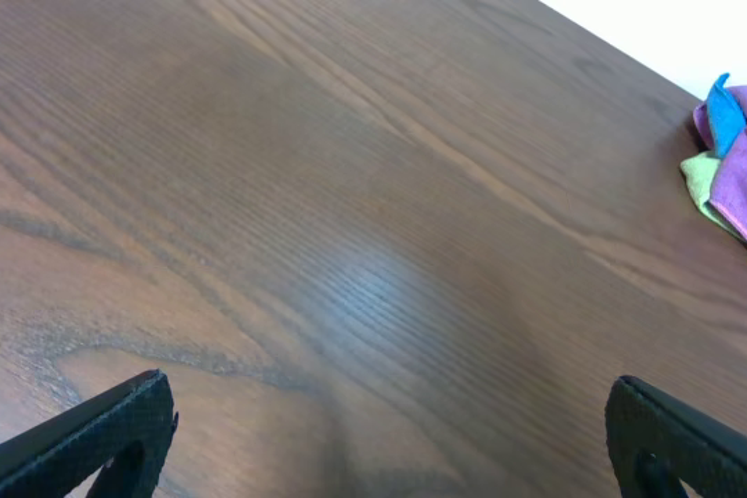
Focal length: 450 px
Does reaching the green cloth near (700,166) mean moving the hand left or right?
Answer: right
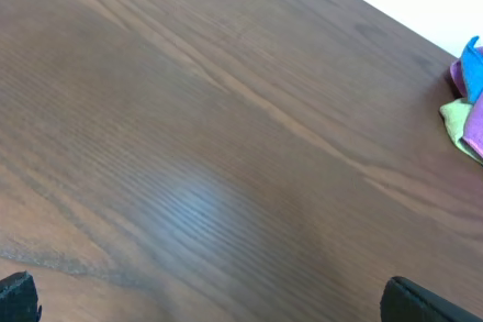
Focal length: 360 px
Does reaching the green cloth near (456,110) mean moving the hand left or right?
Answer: right
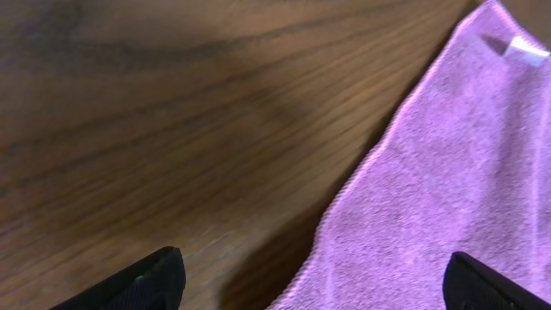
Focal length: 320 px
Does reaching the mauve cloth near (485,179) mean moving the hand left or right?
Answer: right
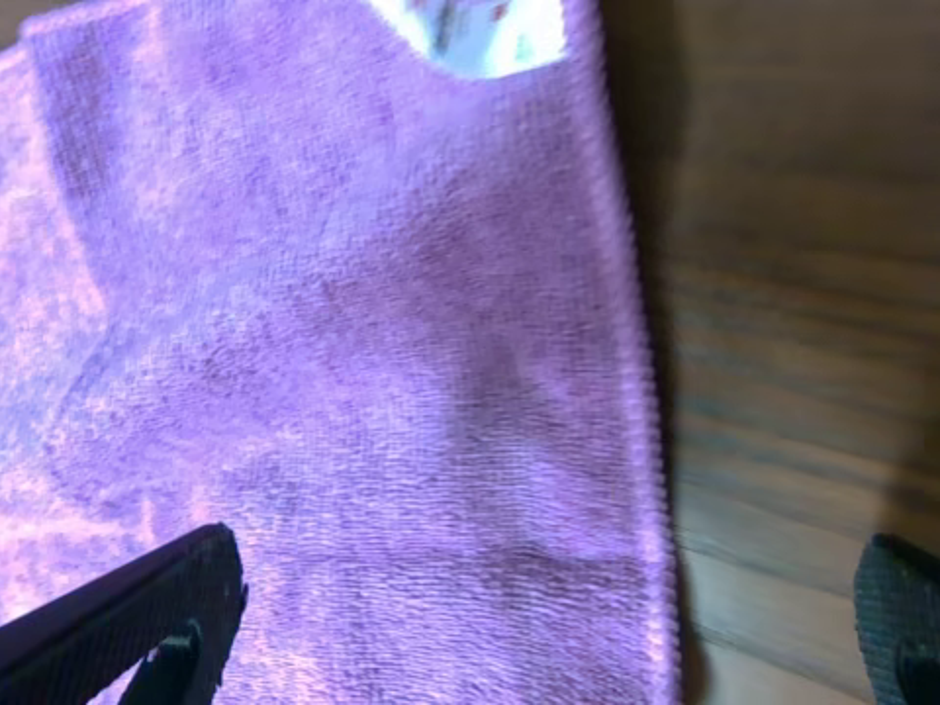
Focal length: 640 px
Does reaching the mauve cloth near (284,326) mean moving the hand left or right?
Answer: left
